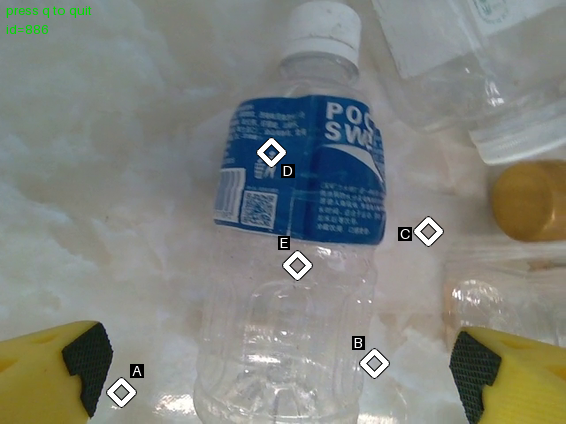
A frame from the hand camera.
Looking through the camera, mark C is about 18.5 centimetres away.
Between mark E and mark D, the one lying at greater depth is mark E.
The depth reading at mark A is 15.9 centimetres.
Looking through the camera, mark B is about 18.1 centimetres away.
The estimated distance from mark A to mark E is 10.1 centimetres.
